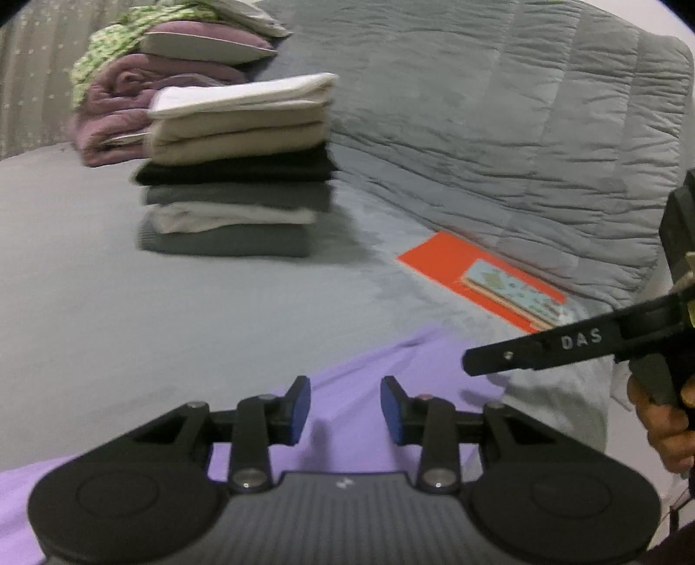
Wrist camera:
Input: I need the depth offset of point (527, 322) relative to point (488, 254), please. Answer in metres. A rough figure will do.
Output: -0.12
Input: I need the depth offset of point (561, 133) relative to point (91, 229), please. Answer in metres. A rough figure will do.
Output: 0.07
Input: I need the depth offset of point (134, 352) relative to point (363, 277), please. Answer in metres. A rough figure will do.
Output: -0.16
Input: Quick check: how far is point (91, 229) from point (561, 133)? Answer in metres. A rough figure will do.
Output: 0.73
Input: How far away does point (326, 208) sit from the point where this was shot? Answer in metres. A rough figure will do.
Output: 0.34
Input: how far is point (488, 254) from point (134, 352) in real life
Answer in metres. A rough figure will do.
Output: 0.49
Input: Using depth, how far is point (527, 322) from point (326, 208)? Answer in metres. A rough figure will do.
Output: 0.28
